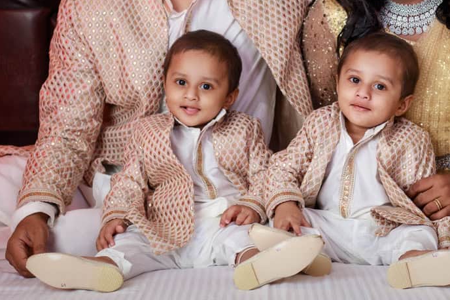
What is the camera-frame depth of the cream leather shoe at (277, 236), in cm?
176.4
